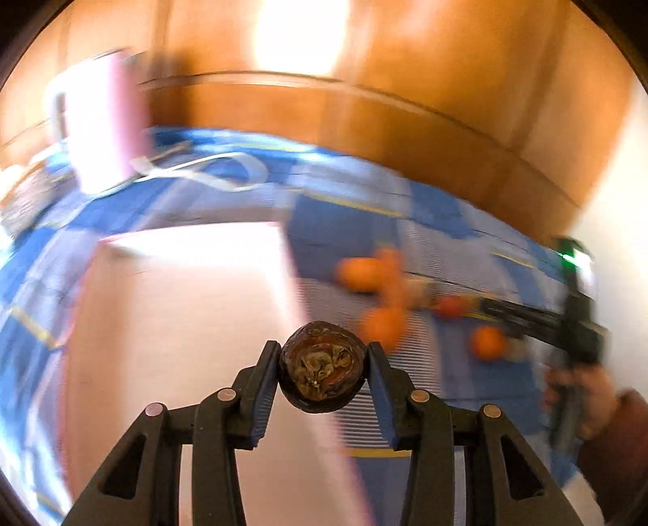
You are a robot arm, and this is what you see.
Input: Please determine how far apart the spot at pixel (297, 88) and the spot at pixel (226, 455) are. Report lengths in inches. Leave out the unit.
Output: 19.3
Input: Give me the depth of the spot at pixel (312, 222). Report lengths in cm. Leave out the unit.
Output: 30.3
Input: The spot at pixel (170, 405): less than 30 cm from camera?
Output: Yes.
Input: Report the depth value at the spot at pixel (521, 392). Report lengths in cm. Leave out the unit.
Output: 19.9
